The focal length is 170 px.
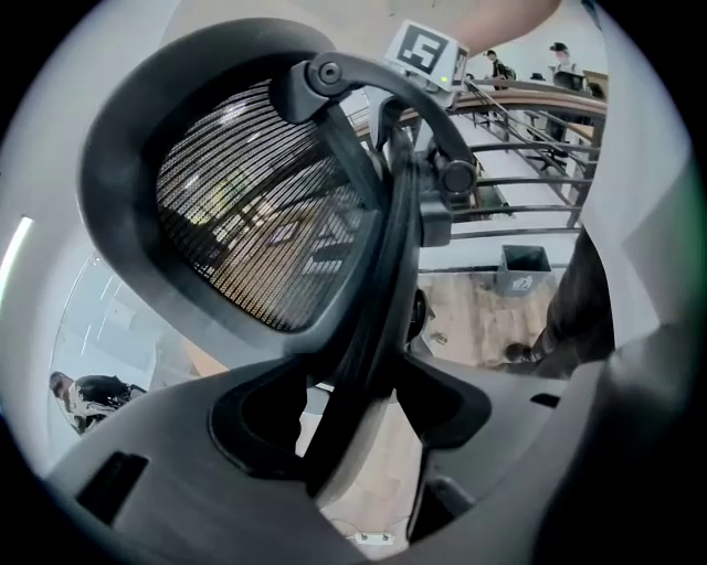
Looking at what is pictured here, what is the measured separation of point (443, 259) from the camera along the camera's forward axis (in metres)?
1.087

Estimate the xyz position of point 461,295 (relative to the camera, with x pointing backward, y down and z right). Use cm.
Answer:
(-98.0, 11.2, 72.1)

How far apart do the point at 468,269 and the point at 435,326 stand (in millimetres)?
470

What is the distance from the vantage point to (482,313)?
85.5cm

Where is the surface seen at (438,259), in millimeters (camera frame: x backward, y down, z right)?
(-1111, -132, 618)

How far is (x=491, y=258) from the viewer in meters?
0.899

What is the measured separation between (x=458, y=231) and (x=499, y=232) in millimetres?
268

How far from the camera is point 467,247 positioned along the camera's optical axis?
95.5 centimetres

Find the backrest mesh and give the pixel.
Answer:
[255, 211]

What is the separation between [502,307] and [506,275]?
25.2 cm

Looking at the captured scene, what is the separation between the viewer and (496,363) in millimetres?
685

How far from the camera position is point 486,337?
77.9 cm

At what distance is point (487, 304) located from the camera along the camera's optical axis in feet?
2.845

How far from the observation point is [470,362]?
0.765 metres
